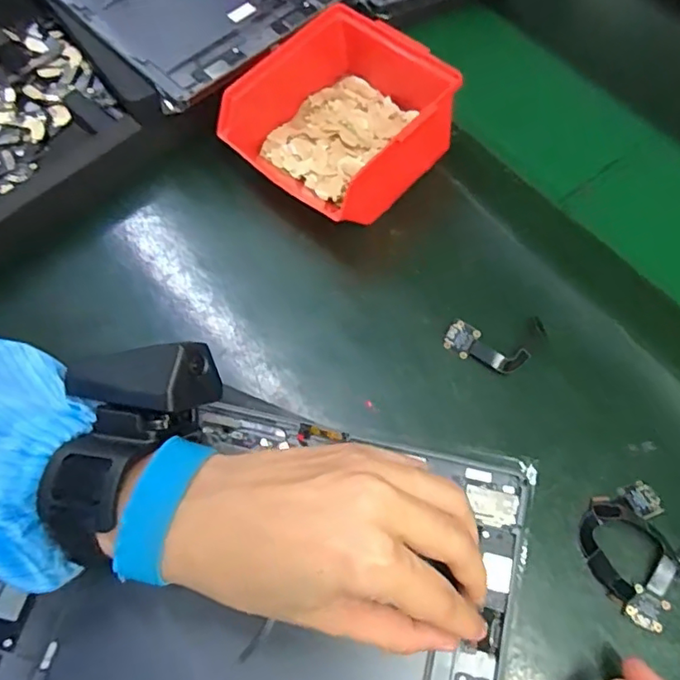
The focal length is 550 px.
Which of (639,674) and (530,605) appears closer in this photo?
(639,674)

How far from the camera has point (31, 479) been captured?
0.243 meters

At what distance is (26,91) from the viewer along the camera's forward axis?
18.88 inches

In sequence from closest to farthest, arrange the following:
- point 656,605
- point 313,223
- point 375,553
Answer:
point 375,553 → point 656,605 → point 313,223

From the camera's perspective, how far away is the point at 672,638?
0.886 feet

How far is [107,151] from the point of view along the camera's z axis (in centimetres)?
42.7

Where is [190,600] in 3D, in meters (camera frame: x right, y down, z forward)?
(-0.075, 0.136, 0.294)

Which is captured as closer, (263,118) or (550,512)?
(550,512)

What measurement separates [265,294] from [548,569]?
258 mm

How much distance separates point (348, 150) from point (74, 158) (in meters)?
0.196

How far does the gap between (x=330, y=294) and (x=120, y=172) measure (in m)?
0.177

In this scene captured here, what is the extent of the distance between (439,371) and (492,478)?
0.086 meters

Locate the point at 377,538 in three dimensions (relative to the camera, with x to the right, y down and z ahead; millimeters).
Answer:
(15, 75, 205)

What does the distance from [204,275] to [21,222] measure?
0.122m

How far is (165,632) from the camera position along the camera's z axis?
291mm

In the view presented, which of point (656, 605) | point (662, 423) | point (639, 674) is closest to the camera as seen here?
point (639, 674)

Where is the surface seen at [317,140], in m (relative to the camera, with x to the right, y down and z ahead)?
(-0.014, -0.149, 0.424)

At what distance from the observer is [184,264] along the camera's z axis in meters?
0.413

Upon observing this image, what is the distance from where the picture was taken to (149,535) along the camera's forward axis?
233 millimetres

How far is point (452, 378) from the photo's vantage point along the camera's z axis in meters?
0.355

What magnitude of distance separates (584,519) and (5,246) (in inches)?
16.21

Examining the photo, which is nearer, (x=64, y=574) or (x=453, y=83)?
(x=64, y=574)

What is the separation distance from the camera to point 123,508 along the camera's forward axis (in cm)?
23.6
